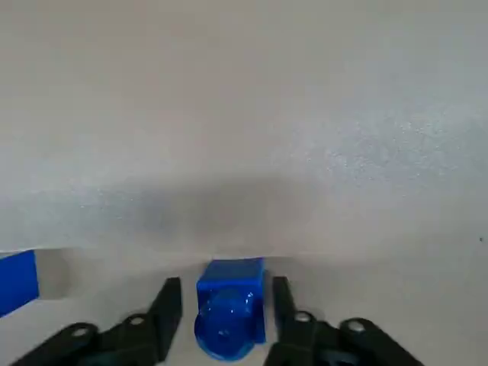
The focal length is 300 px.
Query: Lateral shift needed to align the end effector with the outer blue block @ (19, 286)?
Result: left 12.6 cm
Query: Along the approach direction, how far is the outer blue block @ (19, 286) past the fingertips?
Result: approximately 1.8 cm
